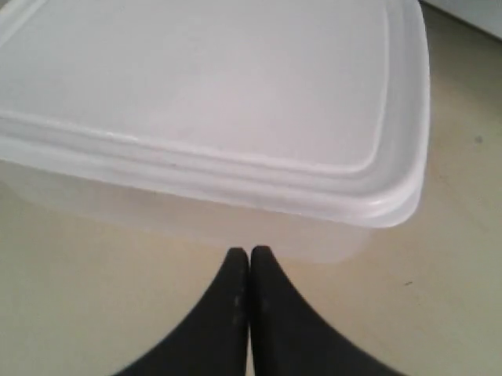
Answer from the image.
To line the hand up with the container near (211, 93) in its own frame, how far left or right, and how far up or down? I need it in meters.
0.013 m left, then 0.049 m up.
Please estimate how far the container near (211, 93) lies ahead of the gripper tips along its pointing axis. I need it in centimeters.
Approximately 4.6 cm.
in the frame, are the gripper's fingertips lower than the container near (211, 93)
Yes.
